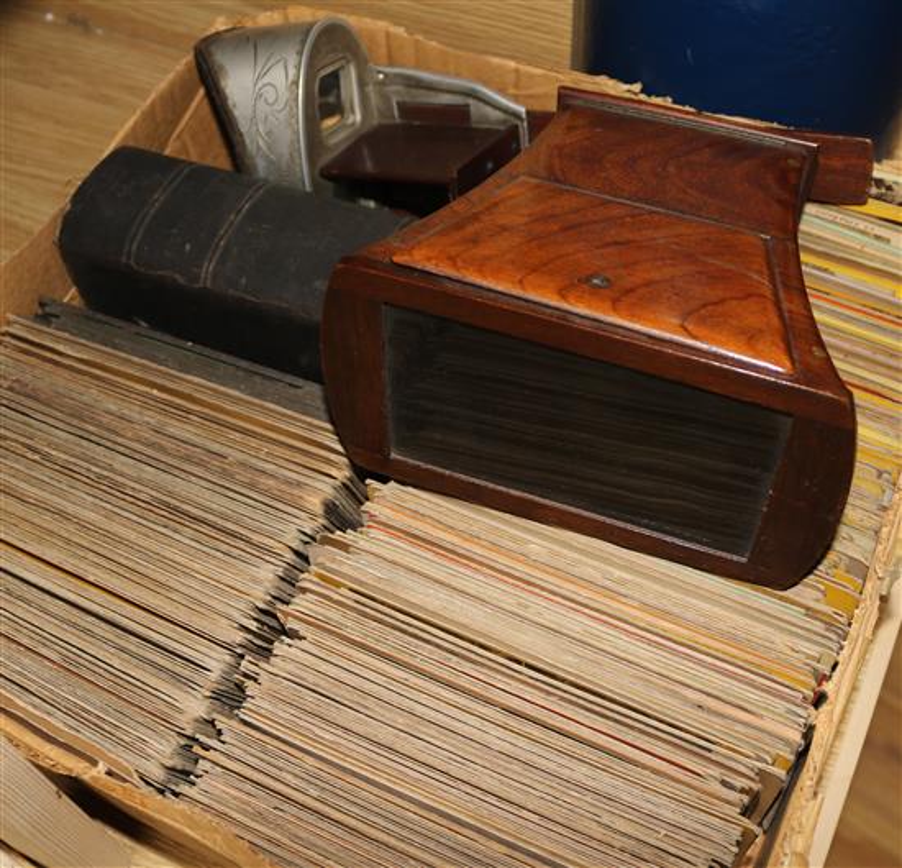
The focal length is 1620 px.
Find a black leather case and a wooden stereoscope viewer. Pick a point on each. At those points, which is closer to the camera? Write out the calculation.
Black leather case: pixel (212, 253), depth ≈ 66.1 cm
Wooden stereoscope viewer: pixel (612, 340), depth ≈ 53.0 cm
Comparison: 53.0 < 66.1
Closer: wooden stereoscope viewer
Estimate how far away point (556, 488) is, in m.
0.59
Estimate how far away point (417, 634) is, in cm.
57.1
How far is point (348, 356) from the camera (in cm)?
58.3
